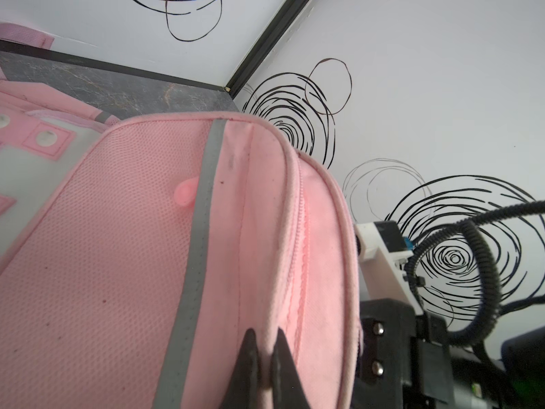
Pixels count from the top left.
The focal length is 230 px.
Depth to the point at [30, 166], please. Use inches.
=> 7.7 inches.
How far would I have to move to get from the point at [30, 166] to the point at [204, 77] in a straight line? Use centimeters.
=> 48.3 centimeters.
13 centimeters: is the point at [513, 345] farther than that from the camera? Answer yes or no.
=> Yes.
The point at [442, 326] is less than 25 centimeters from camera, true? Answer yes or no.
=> Yes.
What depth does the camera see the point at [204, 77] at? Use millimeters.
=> 591 millimeters.
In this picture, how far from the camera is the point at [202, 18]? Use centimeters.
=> 45.8 centimeters.
